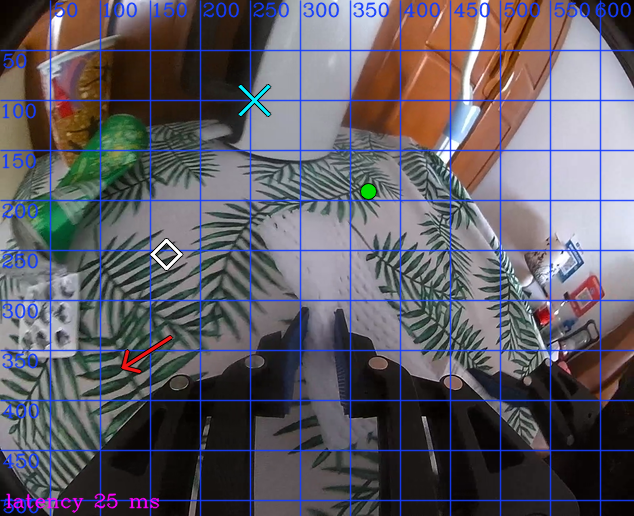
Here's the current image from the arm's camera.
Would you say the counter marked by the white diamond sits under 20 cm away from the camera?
Yes.
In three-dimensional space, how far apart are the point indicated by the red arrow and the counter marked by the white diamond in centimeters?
It comes to 7.5 cm.
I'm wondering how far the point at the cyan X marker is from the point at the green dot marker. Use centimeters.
It comes to 14.6 cm.
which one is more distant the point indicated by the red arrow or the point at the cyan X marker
It's the point at the cyan X marker.
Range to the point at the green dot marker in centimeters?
It's 24.5 cm away.
